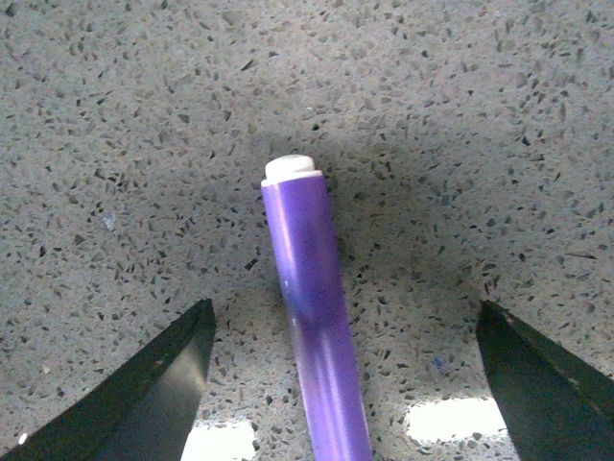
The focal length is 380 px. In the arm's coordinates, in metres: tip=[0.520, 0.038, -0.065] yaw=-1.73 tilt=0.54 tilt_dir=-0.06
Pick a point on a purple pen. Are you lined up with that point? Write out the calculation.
Purple pen: at (317, 327)
Where the gripper would land: (340, 316)
Offset right in the picture: about -0.006 m
Offset up in the picture: about -0.001 m
Picture right, in the arm's axes = (cos(yaw), sin(yaw)) = (cos(-1.73), sin(-1.73)) = (-0.159, -0.987)
Picture up, in the arm's axes = (-sin(yaw), cos(yaw)) = (0.987, -0.159)
Move = offset right * picture right + offset up * picture up = -0.006 * (-0.159, -0.987) + (-0.001) * (0.987, -0.159) = (0.000, 0.006) m
Target = tip + move = (0.520, 0.038) + (0.000, 0.006) = (0.520, 0.044) m
Distance to move = sqrt(0.000^2 + 0.006^2) = 0.006 m
Lined up (within 0.02 m)? 0.006 < 0.02, so yes
